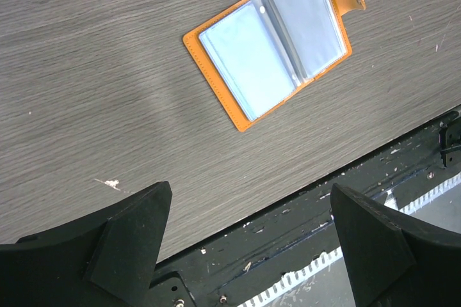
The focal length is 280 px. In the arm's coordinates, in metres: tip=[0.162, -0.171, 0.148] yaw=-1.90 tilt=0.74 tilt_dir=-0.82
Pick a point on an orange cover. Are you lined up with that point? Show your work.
Orange cover: at (212, 78)
Where the gripper would land if it went straight down: (195, 142)
Error right in the image ≈ 0.017 m
Error up in the image ≈ 0.062 m
Image right, in the arm's axes = (cos(yaw), sin(yaw)) = (cos(-1.90), sin(-1.90)) = (-0.323, -0.946)
Image up, in the arm's axes = (-sin(yaw), cos(yaw)) = (0.946, -0.323)
Move = error right × image right + error up × image up = 0.017 × (-0.323, -0.946) + 0.062 × (0.946, -0.323) = (0.053, -0.036) m
Goal = tip + move = (0.162, -0.171) + (0.053, -0.036) = (0.215, -0.207) m
Length of the move = √(0.053² + (-0.036)²) = 0.064 m
Lined up (within 0.02 m)? 0.064 ≥ 0.02, so no
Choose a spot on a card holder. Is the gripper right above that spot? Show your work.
Card holder: at (272, 43)
Where the gripper would land if it went straight down: (195, 142)
Error right in the image ≈ 0.075 m
Error up in the image ≈ 0.095 m
Image right, in the arm's axes = (cos(yaw), sin(yaw)) = (cos(-1.90), sin(-1.90)) = (-0.323, -0.946)
Image up, in the arm's axes = (-sin(yaw), cos(yaw)) = (0.946, -0.323)
Move = error right × image right + error up × image up = 0.075 × (-0.323, -0.946) + 0.095 × (0.946, -0.323) = (0.066, -0.102) m
Goal = tip + move = (0.162, -0.171) + (0.066, -0.102) = (0.228, -0.273) m
Length of the move = √(0.066² + (-0.102)²) = 0.121 m
Lined up (within 0.02 m)? 0.121 ≥ 0.02, so no
